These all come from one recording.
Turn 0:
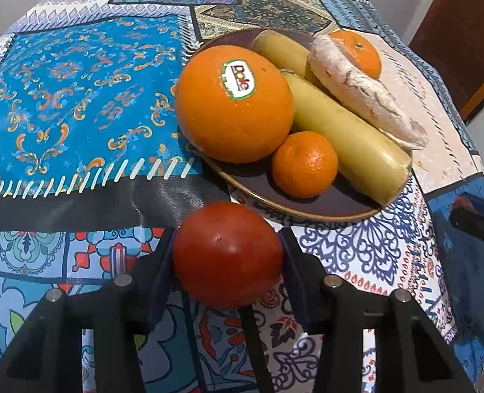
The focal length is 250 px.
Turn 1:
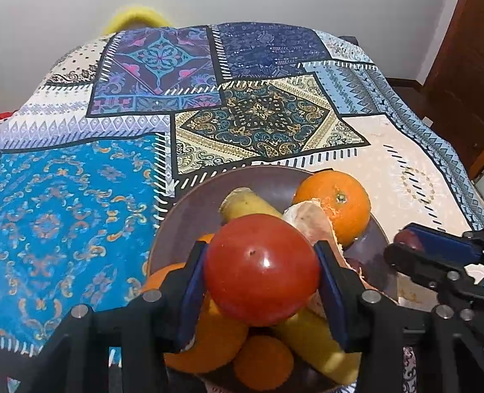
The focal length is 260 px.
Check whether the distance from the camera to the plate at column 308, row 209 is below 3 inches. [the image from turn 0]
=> nope
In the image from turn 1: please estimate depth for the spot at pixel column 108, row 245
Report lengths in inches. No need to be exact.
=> 8 inches
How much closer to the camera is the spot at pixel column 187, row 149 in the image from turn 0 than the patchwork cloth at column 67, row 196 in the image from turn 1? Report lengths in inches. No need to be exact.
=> 3 inches
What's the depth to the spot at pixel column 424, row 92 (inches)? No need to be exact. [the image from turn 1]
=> 62 inches
